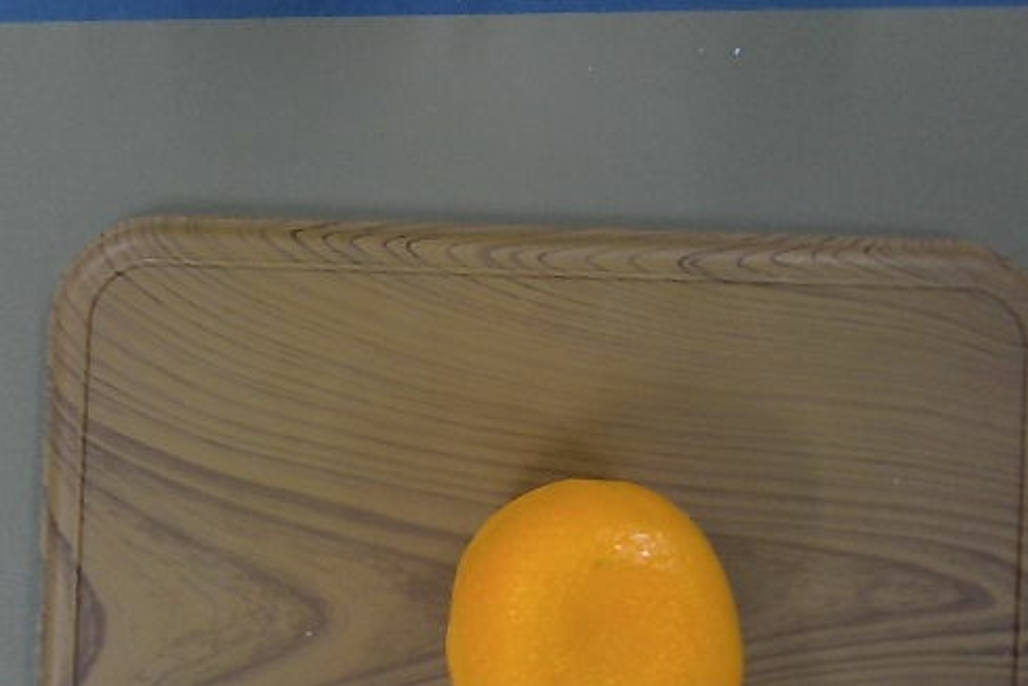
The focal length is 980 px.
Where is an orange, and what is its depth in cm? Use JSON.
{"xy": [591, 613], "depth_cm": 23.4}
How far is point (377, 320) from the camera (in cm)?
28.7
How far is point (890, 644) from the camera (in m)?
0.289
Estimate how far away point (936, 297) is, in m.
0.291
